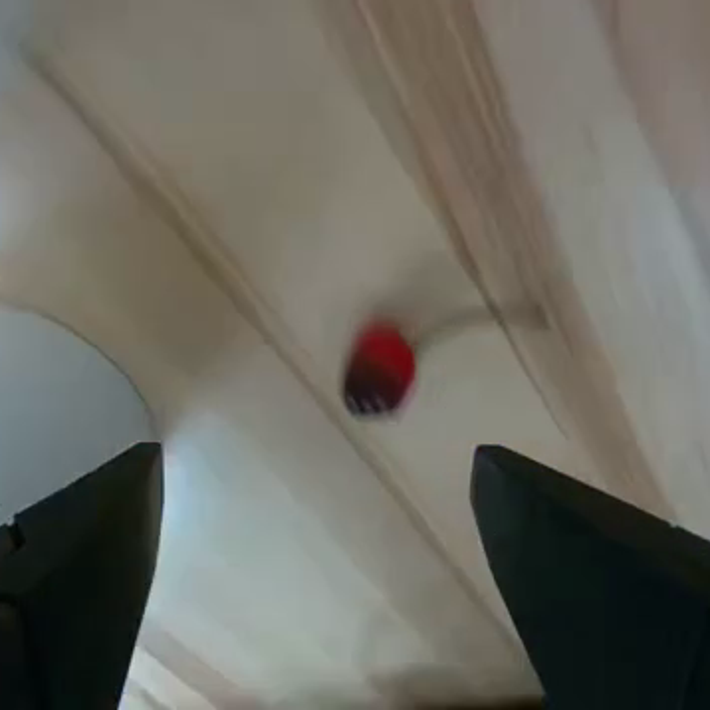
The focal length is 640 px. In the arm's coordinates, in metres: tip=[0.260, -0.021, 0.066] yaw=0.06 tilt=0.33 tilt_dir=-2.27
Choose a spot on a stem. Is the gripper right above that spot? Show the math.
Stem: pixel (379, 367)
Spot straight below the gripper: (367, 265)
Error right in the picture ≈ 0.006 m
Error up in the picture ≈ -0.026 m
Picture right, in the arm's axes = (cos(yaw), sin(yaw)) = (cos(0.06), sin(0.06)) = (0.998, 0.060)
Picture up, in the arm's axes = (-sin(yaw), cos(yaw)) = (-0.060, 0.998)
Move = error right * picture right + error up * picture up = 0.006 * (0.998, 0.060) + (-0.026) * (-0.060, 0.998) = (0.008, -0.026) m
Target = tip + move = (0.260, -0.021) + (0.008, -0.026) = (0.268, -0.047) m
Distance to move = sqrt(0.008^2 + (-0.026)^2) = 0.027 m
Lined up (within 0.02 m)? 0.027 >= 0.02, so no
